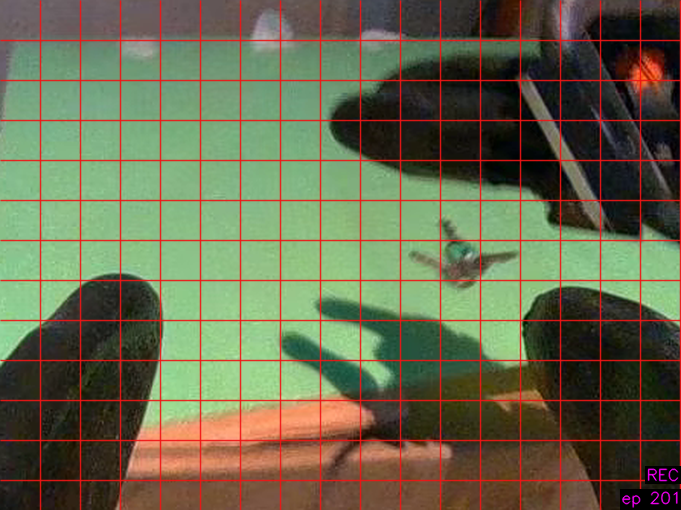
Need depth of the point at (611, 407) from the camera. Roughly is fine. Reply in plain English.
Somewhere near 0.08 m.

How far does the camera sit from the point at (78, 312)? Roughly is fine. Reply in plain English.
0.08 m, roughly.

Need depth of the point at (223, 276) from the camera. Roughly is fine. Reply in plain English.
That's 0.36 m.

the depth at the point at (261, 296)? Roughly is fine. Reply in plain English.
Approximately 0.35 m.

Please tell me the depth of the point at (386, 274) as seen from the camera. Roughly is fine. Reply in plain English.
0.38 m or so.

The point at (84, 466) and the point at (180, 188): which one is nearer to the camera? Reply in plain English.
Pretty sure it's the point at (84, 466).

